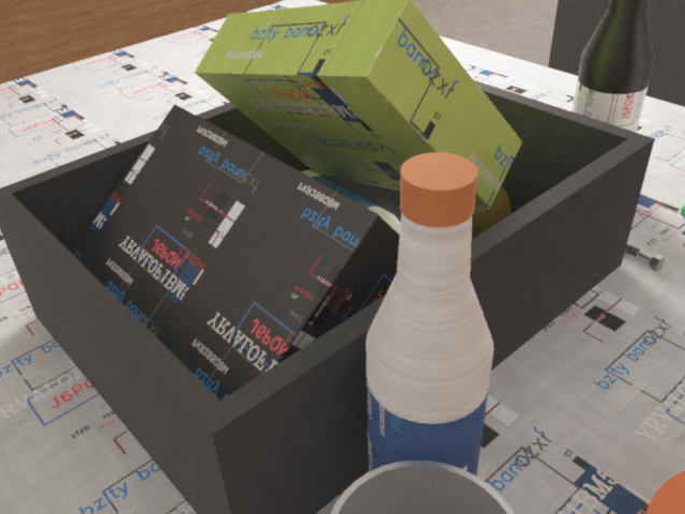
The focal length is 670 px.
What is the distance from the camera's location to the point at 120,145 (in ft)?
1.773

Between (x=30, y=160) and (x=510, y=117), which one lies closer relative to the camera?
(x=510, y=117)

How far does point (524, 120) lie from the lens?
0.579m

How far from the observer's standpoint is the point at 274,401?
0.326 m

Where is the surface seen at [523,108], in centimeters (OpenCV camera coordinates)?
(15.4, -12.6, 57.4)

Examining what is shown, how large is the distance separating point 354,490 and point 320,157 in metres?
0.344

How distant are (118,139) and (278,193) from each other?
0.459 metres

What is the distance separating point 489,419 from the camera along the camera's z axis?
1.499 ft

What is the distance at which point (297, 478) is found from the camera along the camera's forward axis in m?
0.371

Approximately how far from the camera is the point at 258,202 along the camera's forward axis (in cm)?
44.2

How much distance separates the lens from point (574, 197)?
1.512ft

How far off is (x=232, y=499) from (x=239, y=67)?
305 millimetres

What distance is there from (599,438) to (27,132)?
2.458ft

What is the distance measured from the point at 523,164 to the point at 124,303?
1.176 ft

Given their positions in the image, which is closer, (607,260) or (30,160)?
(607,260)

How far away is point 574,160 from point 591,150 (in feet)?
0.061

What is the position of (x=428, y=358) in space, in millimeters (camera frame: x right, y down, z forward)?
(37, 44, 294)

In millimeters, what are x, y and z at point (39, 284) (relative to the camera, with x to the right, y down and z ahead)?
(-218, 20, 479)

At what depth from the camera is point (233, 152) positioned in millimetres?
472

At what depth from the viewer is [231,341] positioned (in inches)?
16.12
